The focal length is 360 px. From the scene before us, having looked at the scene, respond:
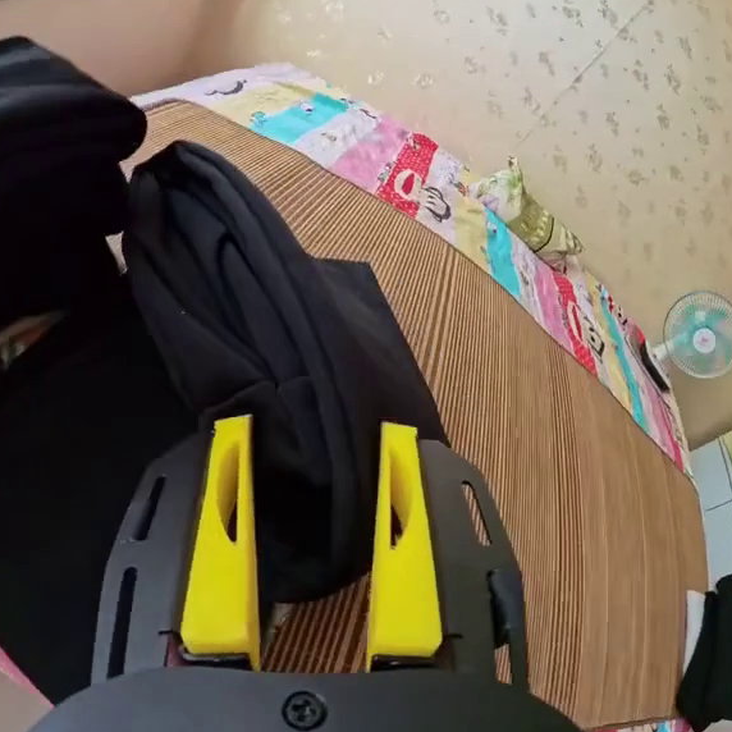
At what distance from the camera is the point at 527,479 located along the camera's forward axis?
60.9cm

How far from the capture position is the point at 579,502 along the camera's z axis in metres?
0.662

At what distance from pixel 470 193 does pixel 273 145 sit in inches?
30.89

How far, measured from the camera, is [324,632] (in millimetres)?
302

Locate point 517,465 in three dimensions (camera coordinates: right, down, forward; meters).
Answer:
(0.278, 0.169, 0.611)

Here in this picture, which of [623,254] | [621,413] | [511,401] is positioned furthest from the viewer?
[623,254]

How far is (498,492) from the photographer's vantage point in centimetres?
54.1

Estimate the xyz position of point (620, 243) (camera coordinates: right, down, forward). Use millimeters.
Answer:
(1208, -621, 1474)

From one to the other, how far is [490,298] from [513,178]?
0.751m

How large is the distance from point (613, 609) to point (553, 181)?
1.582 metres

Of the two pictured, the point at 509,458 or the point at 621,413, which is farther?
the point at 621,413

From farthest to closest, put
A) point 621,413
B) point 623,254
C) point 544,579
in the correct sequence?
point 623,254, point 621,413, point 544,579

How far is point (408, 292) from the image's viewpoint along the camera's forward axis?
2.318 feet

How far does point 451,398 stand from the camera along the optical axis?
0.601 meters

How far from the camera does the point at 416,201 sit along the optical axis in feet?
3.226

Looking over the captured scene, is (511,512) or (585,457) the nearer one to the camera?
(511,512)

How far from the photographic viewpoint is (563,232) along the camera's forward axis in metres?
1.373

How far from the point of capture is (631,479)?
2.769 feet

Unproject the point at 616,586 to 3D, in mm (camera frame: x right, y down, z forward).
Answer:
(570, 444, 593)

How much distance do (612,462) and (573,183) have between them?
1.216m

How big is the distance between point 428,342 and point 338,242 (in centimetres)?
25.7

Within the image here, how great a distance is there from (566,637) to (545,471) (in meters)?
0.316

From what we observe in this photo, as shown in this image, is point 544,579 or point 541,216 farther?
point 541,216
